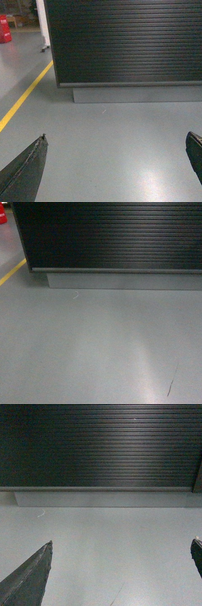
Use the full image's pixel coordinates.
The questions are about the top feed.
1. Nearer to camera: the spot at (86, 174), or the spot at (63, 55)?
The spot at (86, 174)
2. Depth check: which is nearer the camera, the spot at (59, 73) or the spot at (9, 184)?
The spot at (9, 184)
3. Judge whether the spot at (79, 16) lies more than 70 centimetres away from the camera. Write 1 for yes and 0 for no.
1
